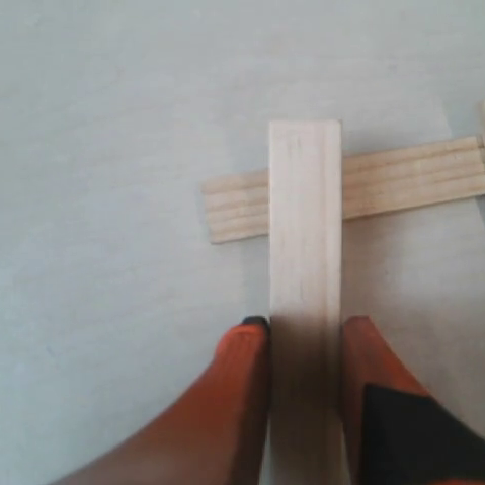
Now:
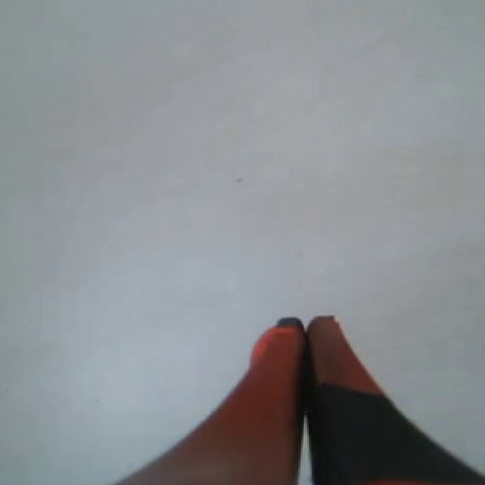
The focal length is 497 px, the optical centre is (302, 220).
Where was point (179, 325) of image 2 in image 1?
out of view
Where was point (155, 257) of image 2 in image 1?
out of view
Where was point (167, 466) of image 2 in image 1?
on the gripper
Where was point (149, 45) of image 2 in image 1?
out of view
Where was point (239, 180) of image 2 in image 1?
out of view
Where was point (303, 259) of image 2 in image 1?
out of view
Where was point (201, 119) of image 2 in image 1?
out of view
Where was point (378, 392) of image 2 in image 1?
on the gripper
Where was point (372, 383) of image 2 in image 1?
on the gripper
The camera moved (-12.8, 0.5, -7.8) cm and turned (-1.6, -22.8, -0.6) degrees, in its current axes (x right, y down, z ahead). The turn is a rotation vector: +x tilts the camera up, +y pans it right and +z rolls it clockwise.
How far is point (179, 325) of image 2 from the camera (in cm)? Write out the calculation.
In image 1: out of view, so can't triangulate
Depth ≈ 27.5 cm
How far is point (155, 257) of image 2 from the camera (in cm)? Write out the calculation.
In image 1: out of view, so can't triangulate
Depth ≈ 28.6 cm
